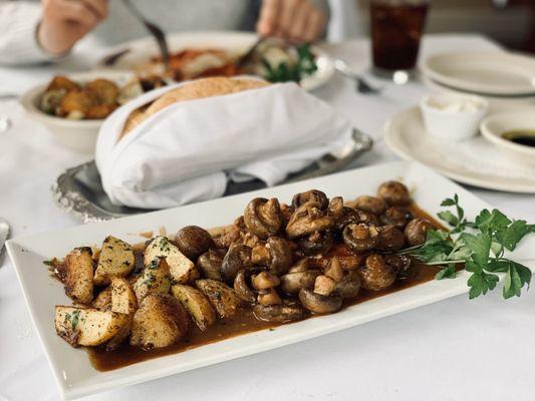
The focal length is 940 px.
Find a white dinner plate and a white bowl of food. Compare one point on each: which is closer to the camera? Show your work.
White dinner plate: pixel (209, 41), depth ≈ 126.4 cm
White bowl of food: pixel (80, 104), depth ≈ 93.8 cm
Depths: 93.8 < 126.4
Closer: white bowl of food
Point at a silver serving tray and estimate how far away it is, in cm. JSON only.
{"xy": [99, 207], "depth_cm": 84.1}
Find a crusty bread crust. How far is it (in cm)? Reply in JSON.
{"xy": [192, 95], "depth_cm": 87.0}
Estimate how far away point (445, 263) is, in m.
0.74
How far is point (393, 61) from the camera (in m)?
1.21
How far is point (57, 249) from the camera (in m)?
0.76
